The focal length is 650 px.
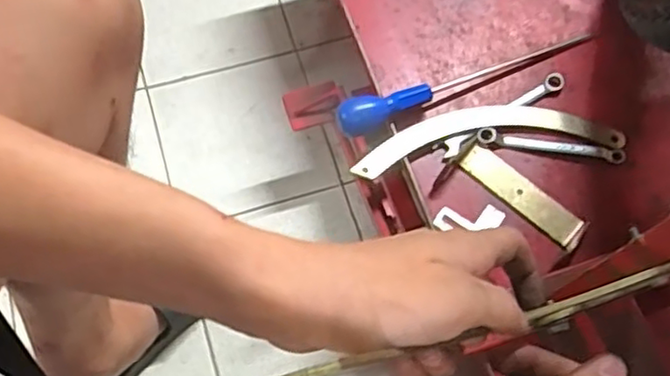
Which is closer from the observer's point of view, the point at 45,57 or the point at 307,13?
the point at 45,57

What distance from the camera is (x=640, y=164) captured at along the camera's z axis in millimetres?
601

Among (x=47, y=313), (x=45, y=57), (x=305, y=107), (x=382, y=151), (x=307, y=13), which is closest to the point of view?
(x=45, y=57)

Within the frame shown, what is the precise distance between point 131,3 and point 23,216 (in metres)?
0.161

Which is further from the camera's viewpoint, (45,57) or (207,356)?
(207,356)

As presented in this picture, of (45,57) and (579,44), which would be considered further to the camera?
(579,44)

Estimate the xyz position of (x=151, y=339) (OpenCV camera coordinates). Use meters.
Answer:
(-0.189, 0.157, 0.674)

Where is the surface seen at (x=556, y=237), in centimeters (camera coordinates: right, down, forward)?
(19.9, 4.4, 58.4)

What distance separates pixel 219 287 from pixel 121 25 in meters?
0.171

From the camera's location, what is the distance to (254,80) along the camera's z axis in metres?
0.838

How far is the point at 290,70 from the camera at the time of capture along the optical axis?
2.755 feet

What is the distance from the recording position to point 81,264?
0.833 feet

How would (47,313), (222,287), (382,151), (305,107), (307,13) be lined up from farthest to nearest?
(307,13) > (305,107) > (382,151) > (47,313) > (222,287)

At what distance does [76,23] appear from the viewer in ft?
1.024

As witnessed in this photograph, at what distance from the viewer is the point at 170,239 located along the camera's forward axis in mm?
246

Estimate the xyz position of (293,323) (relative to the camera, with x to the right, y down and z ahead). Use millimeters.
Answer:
(-16, 51, 246)

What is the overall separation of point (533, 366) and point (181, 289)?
17.2 centimetres

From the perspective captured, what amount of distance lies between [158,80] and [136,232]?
635mm

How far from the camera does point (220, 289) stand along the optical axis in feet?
0.823

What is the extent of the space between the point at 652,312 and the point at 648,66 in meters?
0.241

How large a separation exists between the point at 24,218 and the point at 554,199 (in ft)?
1.568

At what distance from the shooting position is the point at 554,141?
611 millimetres

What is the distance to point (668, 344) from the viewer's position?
555 millimetres
